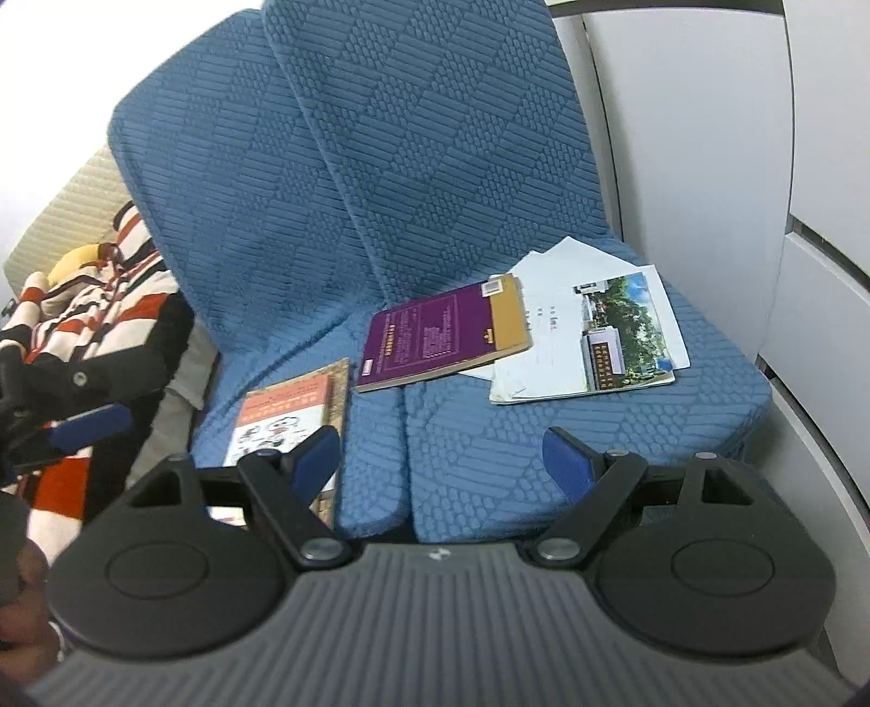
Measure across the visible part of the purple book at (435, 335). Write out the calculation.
Real size ~ 22.1 cm
Edge pixels: (362, 357), (523, 310)
Apparent size = sqrt((523 - 362)**2 + (357 - 310)**2) = 168 px
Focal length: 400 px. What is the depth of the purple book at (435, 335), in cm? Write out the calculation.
Distance from the camera = focal length * real size / apparent size = 400 * 22.1 / 168 = 52.6 cm
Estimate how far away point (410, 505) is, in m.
0.37
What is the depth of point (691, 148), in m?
0.40
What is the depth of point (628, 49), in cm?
39.9
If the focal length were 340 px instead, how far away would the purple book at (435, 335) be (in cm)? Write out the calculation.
Distance from the camera = focal length * real size / apparent size = 340 * 22.1 / 168 = 44.7 cm
